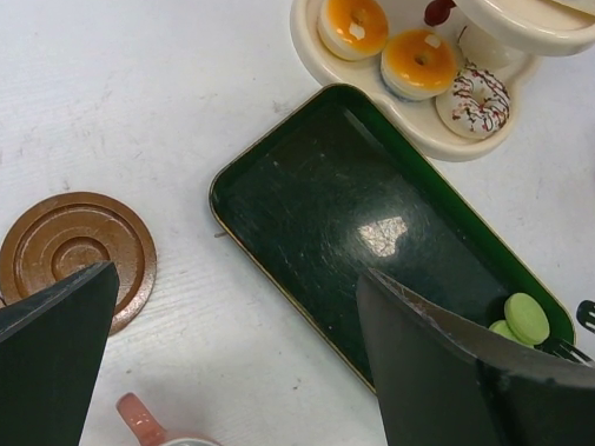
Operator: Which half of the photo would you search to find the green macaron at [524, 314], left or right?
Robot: right
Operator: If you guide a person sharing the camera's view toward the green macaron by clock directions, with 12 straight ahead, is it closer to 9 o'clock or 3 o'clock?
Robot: 3 o'clock
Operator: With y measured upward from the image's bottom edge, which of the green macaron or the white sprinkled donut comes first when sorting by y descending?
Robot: the white sprinkled donut
